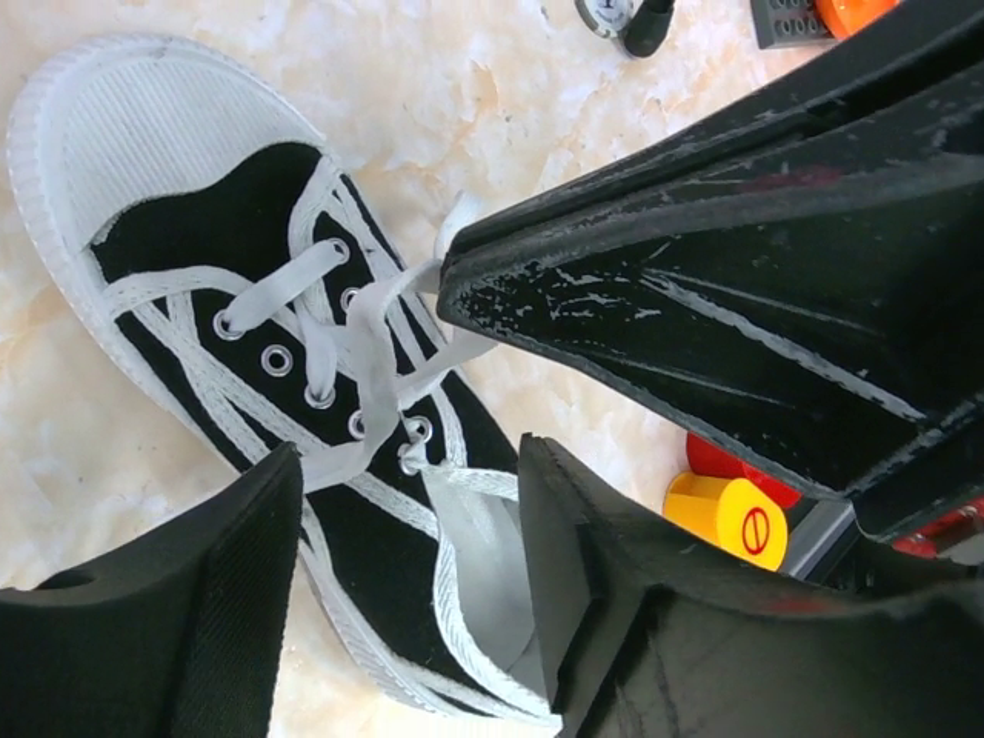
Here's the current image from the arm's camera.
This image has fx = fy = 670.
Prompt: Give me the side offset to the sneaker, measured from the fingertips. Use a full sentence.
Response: The side offset from the fingertips to the sneaker works out to 0.053 meters to the left.

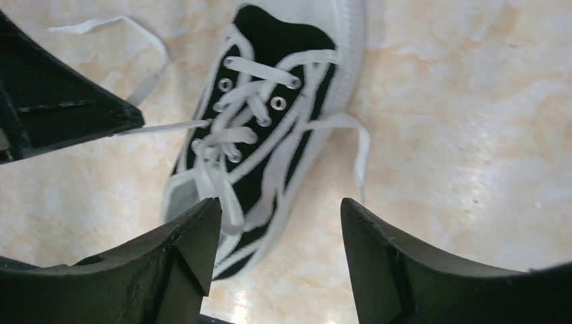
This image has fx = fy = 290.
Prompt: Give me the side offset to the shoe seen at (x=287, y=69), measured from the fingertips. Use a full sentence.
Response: The side offset from the fingertips to the shoe seen at (x=287, y=69) works out to 0.005 meters to the right.

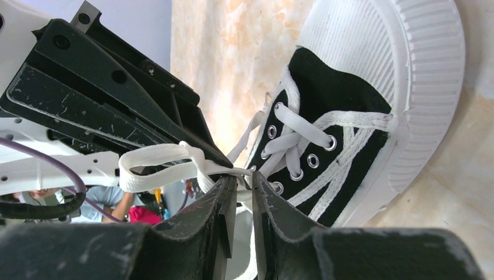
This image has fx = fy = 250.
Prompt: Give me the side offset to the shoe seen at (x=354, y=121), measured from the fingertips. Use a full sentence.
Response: The side offset from the fingertips to the shoe seen at (x=354, y=121) works out to 0.055 meters to the right.

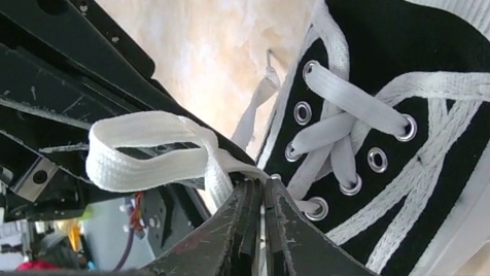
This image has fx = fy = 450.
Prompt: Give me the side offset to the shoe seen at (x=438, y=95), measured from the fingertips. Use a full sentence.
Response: The side offset from the fingertips to the shoe seen at (x=438, y=95) works out to 0.052 meters to the right.

